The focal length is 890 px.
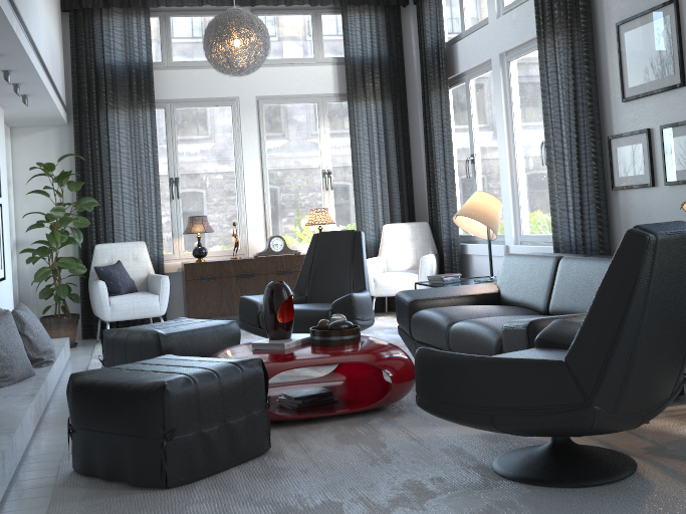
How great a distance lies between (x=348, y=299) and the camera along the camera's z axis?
17.6 ft

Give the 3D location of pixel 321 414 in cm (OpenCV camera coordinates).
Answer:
(-9, 68, 396)

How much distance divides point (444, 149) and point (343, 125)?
43.0 inches

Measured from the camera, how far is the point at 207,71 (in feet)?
26.4

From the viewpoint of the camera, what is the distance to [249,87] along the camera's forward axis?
320 inches

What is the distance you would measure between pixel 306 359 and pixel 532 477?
52.2 inches

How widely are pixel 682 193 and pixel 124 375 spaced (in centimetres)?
305

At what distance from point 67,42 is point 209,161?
5.36 ft

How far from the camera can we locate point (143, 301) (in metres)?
7.19

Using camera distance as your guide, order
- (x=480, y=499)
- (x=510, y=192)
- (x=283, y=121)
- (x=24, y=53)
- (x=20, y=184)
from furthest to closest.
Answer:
(x=283, y=121), (x=20, y=184), (x=510, y=192), (x=24, y=53), (x=480, y=499)

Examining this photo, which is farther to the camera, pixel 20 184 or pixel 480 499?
pixel 20 184

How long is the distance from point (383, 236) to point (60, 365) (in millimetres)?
3407

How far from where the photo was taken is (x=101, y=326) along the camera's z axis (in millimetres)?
7748

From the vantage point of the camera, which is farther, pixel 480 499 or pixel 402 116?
pixel 402 116

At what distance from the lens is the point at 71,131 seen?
7772 mm

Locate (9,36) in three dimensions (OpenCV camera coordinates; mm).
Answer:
(-1619, -1067, 4216)

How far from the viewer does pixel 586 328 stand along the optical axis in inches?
106

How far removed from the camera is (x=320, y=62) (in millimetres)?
8281

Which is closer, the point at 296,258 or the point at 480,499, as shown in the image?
the point at 480,499

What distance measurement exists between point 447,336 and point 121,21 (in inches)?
185

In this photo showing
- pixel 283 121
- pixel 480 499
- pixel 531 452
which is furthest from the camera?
pixel 283 121

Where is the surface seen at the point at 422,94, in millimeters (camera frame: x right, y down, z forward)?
(739, -1510, 8213)

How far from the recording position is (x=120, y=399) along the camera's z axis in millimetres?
3223
